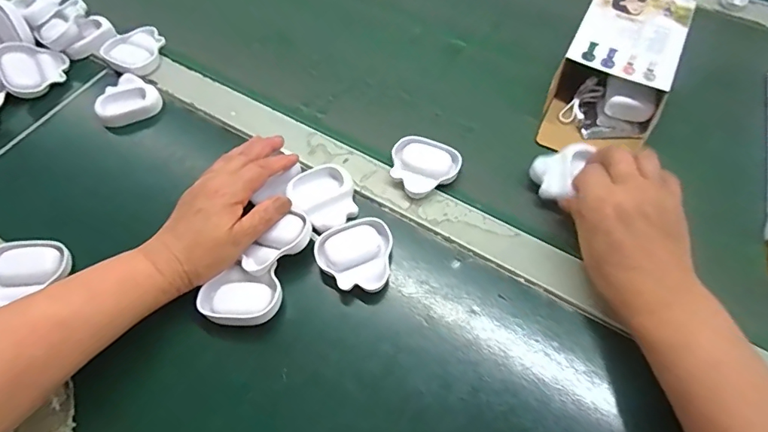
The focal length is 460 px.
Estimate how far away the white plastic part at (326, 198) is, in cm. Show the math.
Endpoints: (292, 208), (353, 180)
Real size: about 6.0 cm
Apparent size = sqrt((353 - 292)^2 + (208 - 180)^2) = 67 px
Depth = focal length * real size / apparent size = 460 * 6.0 / 67 = 41.2 cm
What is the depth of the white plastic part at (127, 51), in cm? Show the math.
Endpoints: (98, 51), (159, 51)
Real size: about 6.9 cm
Apparent size = 159 - 98 = 61 px
Depth = focal length * real size / apparent size = 460 * 6.9 / 61 = 52.0 cm
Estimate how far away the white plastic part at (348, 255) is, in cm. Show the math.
Endpoints: (313, 253), (391, 253)
Real size: about 6.5 cm
Apparent size = 391 - 313 = 78 px
Depth = focal length * real size / apparent size = 460 * 6.5 / 78 = 38.3 cm
